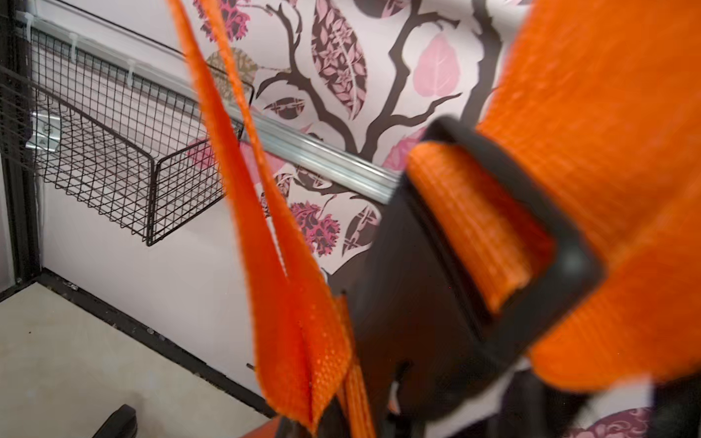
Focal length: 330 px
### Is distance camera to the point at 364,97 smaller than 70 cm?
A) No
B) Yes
B) Yes

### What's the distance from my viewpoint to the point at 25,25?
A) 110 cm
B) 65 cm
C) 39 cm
C) 39 cm

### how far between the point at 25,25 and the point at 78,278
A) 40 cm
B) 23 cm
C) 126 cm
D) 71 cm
A) 40 cm

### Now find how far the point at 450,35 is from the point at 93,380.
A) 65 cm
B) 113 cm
A) 65 cm

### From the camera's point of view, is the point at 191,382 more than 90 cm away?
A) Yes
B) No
B) No

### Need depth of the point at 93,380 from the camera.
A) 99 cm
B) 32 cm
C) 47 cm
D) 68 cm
C) 47 cm

